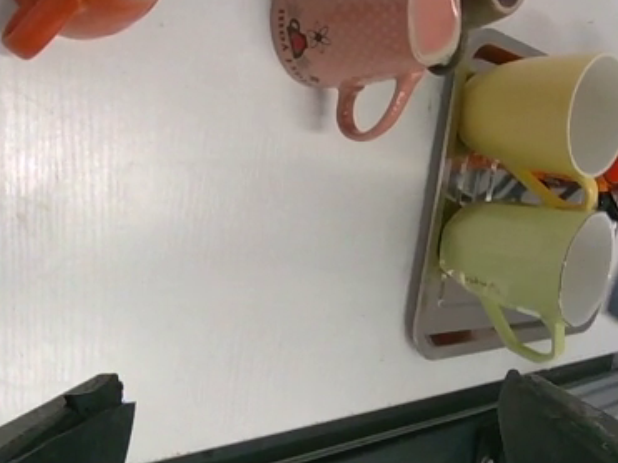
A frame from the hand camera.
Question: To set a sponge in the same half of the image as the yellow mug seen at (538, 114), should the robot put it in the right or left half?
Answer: right

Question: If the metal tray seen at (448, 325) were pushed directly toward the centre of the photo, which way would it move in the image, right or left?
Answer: left

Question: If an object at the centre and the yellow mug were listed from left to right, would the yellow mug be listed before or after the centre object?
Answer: after

